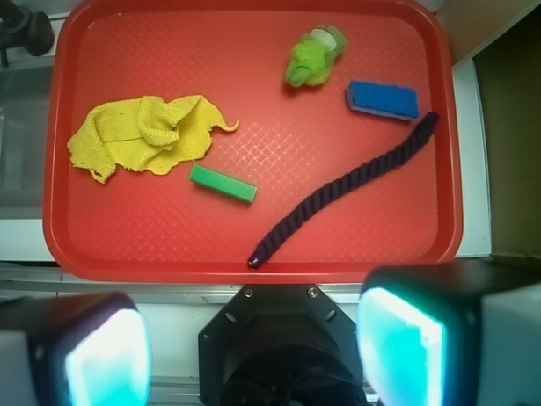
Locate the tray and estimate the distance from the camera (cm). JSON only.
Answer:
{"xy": [148, 249], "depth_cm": 27.4}

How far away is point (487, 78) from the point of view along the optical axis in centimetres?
30.1

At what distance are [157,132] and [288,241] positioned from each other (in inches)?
6.15

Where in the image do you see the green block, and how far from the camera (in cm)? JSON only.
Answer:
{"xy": [222, 184], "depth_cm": 25.7}

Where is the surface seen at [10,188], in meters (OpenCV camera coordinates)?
(-0.268, -0.016, 0.270)

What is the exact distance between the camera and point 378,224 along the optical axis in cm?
29.0

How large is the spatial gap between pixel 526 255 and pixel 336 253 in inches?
7.34

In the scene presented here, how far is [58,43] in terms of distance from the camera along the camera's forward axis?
271mm

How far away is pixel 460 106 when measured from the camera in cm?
30.8

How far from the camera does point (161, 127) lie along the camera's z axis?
253 millimetres

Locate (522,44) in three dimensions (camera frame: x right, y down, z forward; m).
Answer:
(0.241, -0.151, 0.253)

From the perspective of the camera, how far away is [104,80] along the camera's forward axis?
281 millimetres

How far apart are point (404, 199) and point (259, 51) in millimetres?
211

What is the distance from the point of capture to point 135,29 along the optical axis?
287 millimetres

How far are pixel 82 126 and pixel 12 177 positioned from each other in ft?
0.345

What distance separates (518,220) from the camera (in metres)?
0.278
